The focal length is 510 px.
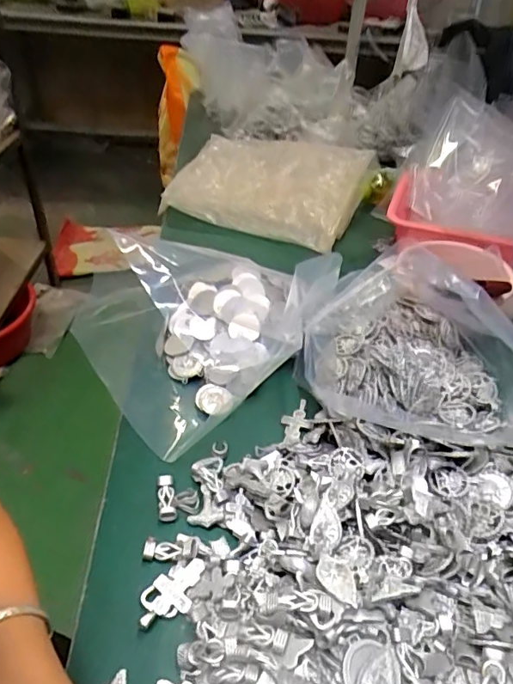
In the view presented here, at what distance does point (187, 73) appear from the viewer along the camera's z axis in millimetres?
1466

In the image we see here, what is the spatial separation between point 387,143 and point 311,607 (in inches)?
38.17

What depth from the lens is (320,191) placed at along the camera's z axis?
35.31 inches

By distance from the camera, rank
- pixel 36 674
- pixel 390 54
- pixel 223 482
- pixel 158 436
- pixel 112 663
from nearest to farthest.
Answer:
pixel 36 674, pixel 112 663, pixel 223 482, pixel 158 436, pixel 390 54

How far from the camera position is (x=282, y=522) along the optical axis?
0.446 metres

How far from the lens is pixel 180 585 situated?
1.301 ft

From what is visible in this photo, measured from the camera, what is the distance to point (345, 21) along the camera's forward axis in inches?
66.56

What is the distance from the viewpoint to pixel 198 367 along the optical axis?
1.937ft

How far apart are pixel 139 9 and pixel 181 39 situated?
111.8 centimetres

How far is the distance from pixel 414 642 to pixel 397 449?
16.0cm

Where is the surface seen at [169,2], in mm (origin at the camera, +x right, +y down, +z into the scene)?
(-366, -1432, 2196)

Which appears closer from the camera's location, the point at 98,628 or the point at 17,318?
the point at 98,628

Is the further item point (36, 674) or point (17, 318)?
point (17, 318)

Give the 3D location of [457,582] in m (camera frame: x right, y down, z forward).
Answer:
(0.158, 0.189, 0.399)

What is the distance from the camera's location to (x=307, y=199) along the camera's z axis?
892 millimetres

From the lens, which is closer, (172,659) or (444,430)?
(172,659)

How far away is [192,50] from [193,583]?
1.358 m

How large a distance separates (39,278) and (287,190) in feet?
4.482

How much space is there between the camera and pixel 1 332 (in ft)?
4.997

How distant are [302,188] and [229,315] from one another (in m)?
0.396

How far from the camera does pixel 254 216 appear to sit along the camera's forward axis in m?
0.909

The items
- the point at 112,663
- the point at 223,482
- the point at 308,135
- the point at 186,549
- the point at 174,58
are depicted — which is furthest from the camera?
the point at 174,58

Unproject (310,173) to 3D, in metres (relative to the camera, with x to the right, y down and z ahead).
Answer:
(0.097, -0.303, 0.930)
